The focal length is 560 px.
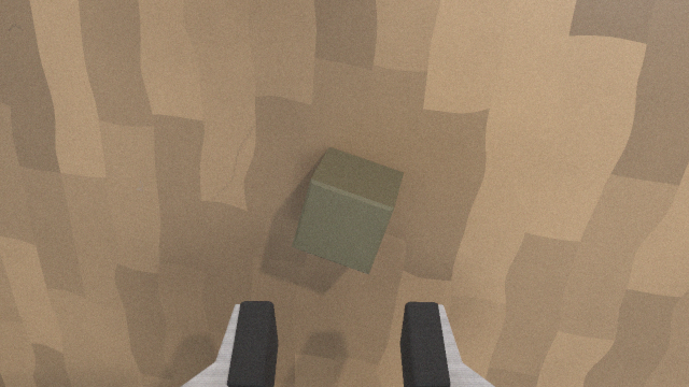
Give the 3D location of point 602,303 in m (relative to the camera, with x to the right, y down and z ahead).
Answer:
(0.074, 0.032, 0.159)

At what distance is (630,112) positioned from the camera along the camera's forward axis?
0.437 ft

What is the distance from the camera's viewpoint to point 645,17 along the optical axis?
123 mm

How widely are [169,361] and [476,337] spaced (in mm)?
115

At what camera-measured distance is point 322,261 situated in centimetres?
17.3

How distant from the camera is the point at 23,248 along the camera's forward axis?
0.198 metres

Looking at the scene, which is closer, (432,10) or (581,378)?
(432,10)

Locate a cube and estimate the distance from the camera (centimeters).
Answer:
(347, 210), 13.7 centimeters

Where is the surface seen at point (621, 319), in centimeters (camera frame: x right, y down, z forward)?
(8.0, 3.7, 16.1)

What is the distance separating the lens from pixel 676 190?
5.50 inches

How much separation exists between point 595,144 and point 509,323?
0.061 meters

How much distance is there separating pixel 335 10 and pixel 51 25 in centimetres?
8.1

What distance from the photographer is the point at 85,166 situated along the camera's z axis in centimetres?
17.5

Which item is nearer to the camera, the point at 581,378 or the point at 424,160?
the point at 424,160

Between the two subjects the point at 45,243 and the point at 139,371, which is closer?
the point at 45,243

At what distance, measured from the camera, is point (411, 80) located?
141mm

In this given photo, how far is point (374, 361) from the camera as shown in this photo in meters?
0.188

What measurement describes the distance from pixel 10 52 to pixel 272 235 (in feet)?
0.305
